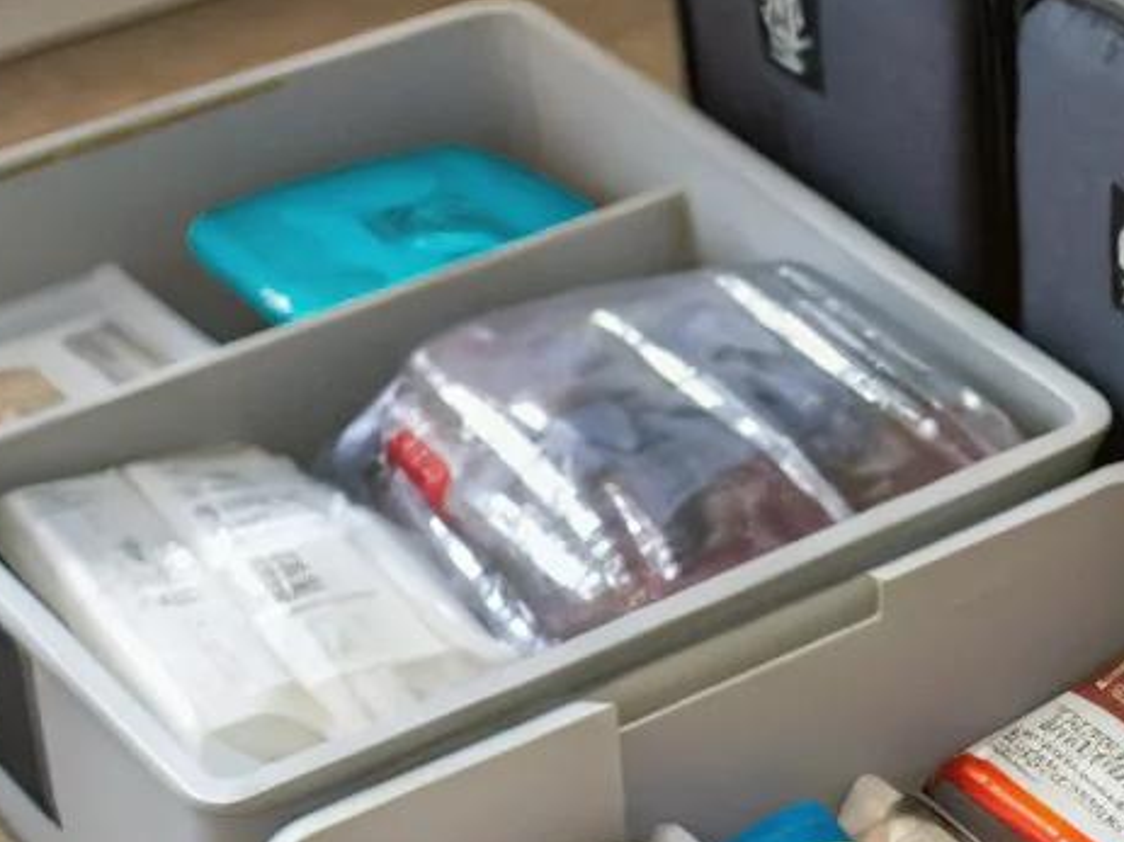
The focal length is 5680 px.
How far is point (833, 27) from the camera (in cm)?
232.3
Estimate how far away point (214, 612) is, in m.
2.14
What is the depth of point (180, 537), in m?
2.19
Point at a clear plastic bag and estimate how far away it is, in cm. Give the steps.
Position in the image: (651, 442)
Edges: (353, 493), (972, 389)
Size in the image = √((972 - 353)² + (493 - 389)²) = 628 px
Physical size ≈ 24.4 cm
Depth = focal length · physical size / size in the image = 5680 · 24.4 / 628 = 220.7 cm
